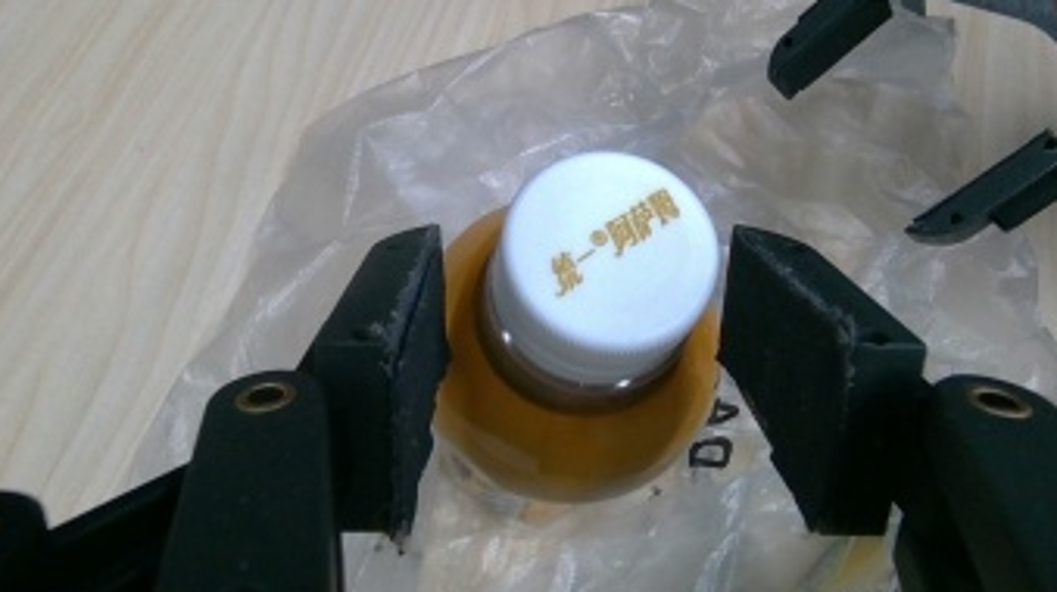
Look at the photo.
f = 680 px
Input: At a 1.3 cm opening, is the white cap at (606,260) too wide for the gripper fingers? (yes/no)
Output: yes
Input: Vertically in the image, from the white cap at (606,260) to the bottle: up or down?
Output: down
